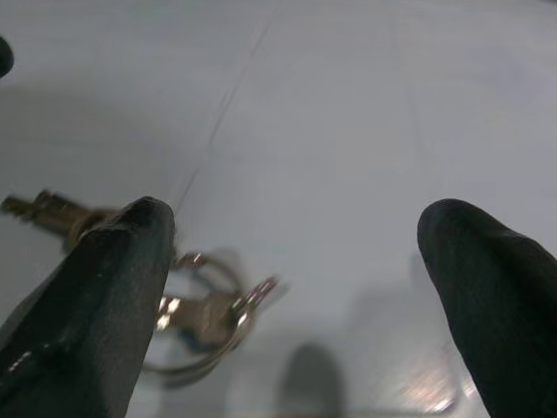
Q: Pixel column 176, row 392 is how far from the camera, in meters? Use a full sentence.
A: Measured from the camera, pixel column 176, row 392 is 0.109 m away.
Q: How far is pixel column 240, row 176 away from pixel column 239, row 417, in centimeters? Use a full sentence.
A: As the crow flies, pixel column 240, row 176 to pixel column 239, row 417 is 10.0 cm.
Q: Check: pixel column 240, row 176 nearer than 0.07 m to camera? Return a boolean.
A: False
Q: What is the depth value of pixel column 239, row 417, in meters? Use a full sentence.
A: From where the picture was taken, pixel column 239, row 417 is about 0.108 m away.
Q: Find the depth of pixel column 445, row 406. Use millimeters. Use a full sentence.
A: The camera sees pixel column 445, row 406 at a depth of 118 mm.
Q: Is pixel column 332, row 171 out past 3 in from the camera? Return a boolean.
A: True
